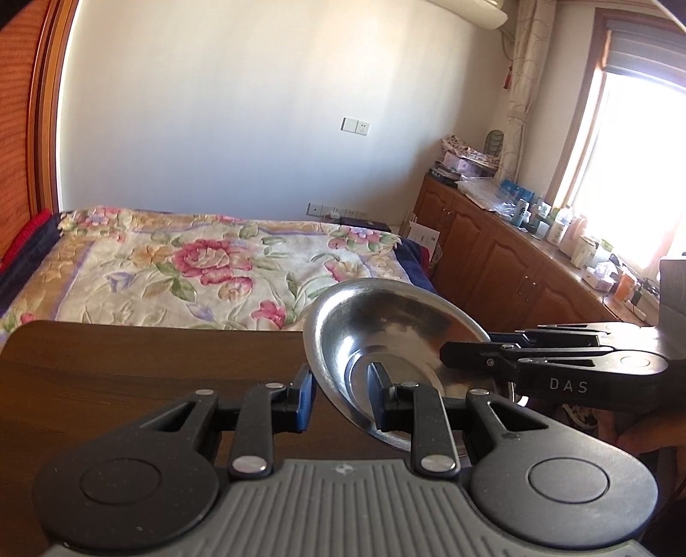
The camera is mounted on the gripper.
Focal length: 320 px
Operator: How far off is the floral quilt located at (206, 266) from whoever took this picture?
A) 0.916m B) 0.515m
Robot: A)
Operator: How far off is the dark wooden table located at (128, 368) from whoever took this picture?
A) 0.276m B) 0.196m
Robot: A)
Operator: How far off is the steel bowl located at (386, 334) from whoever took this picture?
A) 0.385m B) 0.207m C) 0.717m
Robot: B)
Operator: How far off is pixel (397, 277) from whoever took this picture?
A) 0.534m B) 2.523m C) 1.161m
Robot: C)
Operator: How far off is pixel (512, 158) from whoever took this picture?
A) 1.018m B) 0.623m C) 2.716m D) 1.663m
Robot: D)
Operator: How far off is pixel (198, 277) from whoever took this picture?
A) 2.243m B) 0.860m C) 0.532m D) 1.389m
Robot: B)
